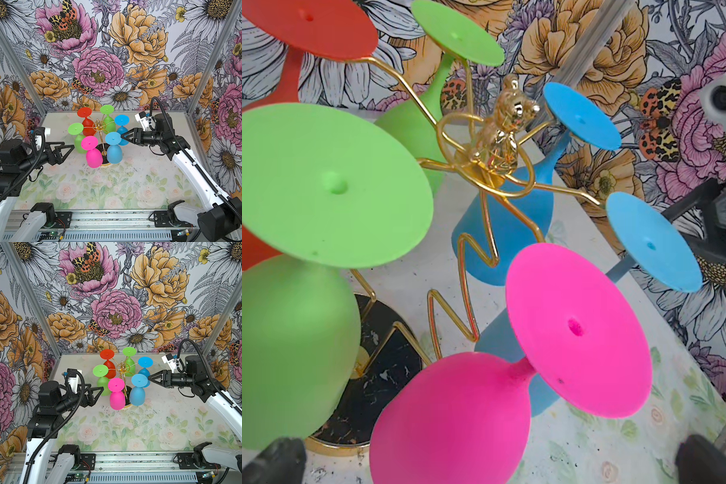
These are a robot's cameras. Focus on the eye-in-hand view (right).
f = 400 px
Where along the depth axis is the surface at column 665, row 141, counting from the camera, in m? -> 0.823 m
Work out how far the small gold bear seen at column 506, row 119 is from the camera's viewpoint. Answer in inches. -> 8.6 in
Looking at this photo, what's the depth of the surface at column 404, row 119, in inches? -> 12.9 in
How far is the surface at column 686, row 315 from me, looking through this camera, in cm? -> 83.9 cm
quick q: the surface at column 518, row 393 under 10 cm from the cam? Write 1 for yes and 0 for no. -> 0
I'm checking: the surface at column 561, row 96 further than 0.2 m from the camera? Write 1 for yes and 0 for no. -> 1
